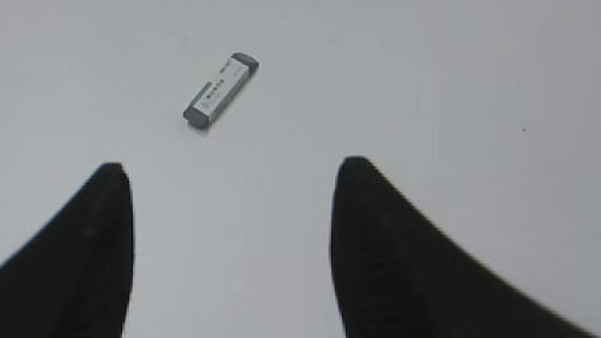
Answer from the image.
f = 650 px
How far in front of the end effector tip, along its axis, is the eraser at pixel (218, 92)? In cm, please. Round it. Tell me briefly.
Roughly 27 cm.
